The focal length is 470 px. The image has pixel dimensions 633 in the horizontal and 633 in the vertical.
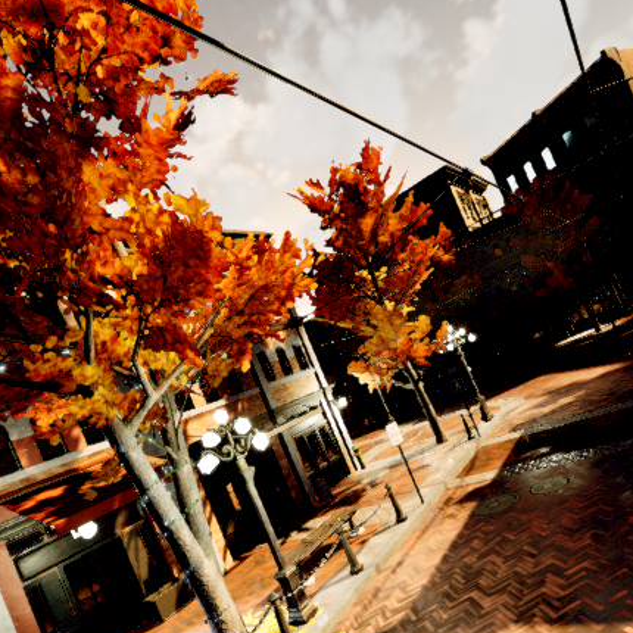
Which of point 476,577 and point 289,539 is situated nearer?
point 476,577

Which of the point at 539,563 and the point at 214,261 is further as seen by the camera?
the point at 539,563

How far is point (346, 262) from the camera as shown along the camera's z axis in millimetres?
15667

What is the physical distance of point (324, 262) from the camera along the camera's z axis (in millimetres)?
14504

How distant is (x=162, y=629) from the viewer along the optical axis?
963cm

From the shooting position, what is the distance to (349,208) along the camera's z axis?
14995mm

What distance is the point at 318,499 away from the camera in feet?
48.1

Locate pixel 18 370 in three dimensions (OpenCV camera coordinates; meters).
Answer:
(-5.12, 0.98, 8.52)

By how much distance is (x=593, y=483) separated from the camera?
26.0ft

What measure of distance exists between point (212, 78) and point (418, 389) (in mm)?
10862

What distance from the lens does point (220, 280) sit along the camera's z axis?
19.1 ft

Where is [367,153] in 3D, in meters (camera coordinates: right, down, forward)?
(1.54, -4.67, 14.26)

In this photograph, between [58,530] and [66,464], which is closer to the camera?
[58,530]

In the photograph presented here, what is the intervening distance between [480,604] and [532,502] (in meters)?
3.07

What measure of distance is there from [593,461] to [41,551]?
1160cm

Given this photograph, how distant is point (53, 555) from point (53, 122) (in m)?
9.06

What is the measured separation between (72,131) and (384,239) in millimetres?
11410

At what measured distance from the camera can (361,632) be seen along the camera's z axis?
6397 millimetres

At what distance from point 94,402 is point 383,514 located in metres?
7.24

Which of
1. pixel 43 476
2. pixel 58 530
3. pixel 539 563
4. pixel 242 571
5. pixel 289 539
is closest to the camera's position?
pixel 539 563

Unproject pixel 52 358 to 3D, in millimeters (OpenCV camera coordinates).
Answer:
(-3192, 544, 5981)

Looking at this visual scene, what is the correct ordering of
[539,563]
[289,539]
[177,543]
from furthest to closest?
1. [289,539]
2. [177,543]
3. [539,563]

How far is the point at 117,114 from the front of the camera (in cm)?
600
